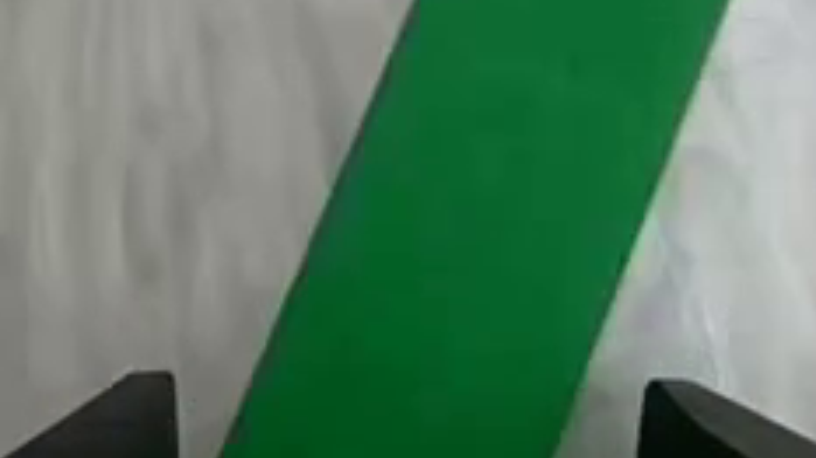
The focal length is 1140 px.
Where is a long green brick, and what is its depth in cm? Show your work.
Pixel: (457, 319)
Opposite edges: (304, 266), (583, 378)
Size in pixels = √((583 − 304)² + (378 − 266)²) = 301 px
Physical size ≈ 2.9 cm
Depth = focal length × physical size ÷ size in pixels = 1140 × 2.9 ÷ 301 = 11.0 cm
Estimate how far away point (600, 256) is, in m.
0.11
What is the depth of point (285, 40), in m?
0.14
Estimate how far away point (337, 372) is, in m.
0.11
